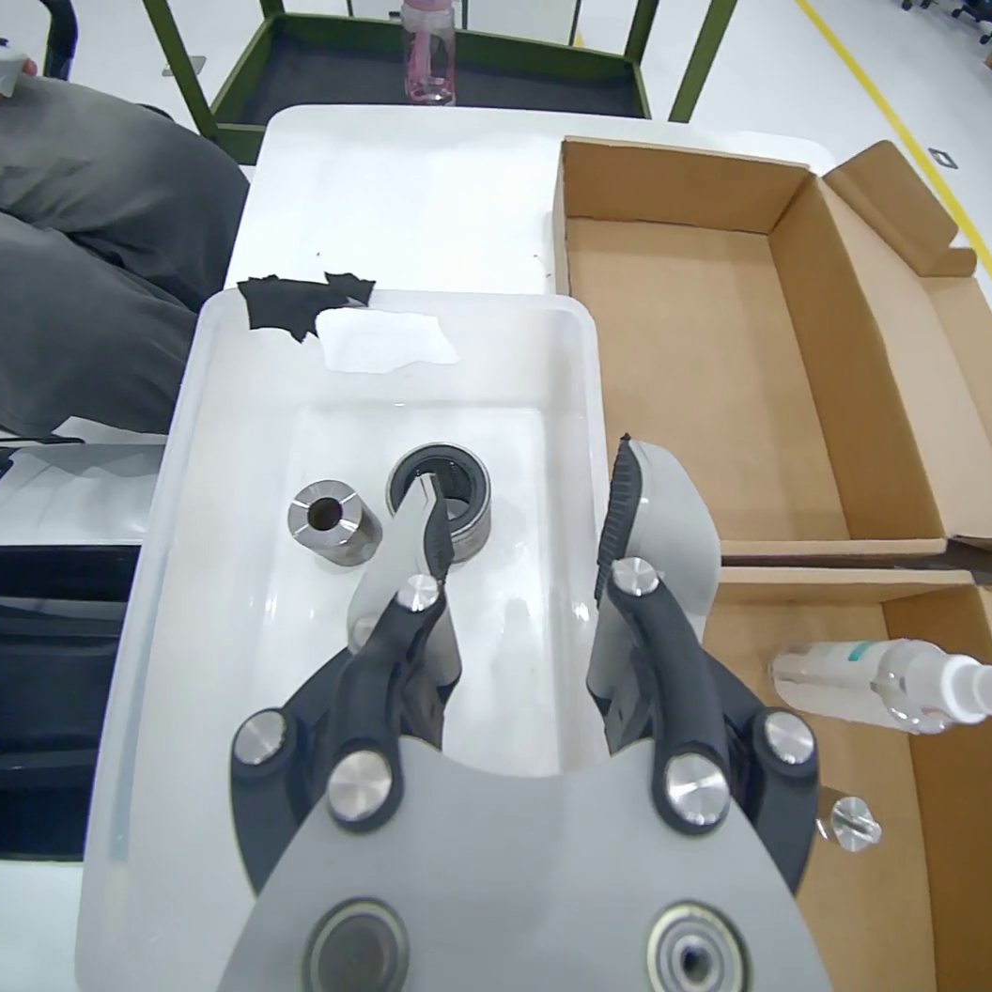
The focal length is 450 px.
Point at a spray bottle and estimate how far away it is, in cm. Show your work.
Location: (883, 681)
Edge pixels: (898, 730), (916, 640)
Size in the image = sqrt((916 - 898)^2 + (730 - 640)^2) = 92 px
True size: about 4.1 cm
Distance from the camera = focal length * true size / size in the image = 450 * 4.1 / 92 = 20.1 cm
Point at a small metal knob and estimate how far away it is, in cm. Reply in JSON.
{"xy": [854, 825], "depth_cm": 20.8}
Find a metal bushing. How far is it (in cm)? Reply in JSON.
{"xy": [332, 523], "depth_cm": 24.7}
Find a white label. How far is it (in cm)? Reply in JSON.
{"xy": [387, 343], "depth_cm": 26.0}
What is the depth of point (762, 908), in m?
0.047
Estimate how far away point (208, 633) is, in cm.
22.2
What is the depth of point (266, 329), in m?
0.241
